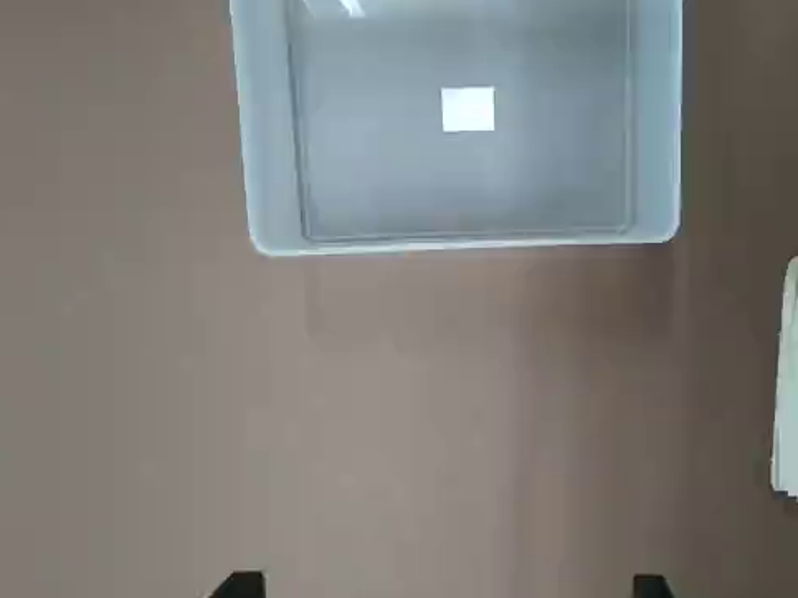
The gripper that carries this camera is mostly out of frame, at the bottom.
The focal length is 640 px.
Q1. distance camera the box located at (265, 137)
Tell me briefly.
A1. 49.7 centimetres, roughly.

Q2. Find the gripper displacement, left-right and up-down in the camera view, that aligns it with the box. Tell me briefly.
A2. Roughly 17.1 centimetres to the left and 19.3 centimetres up.

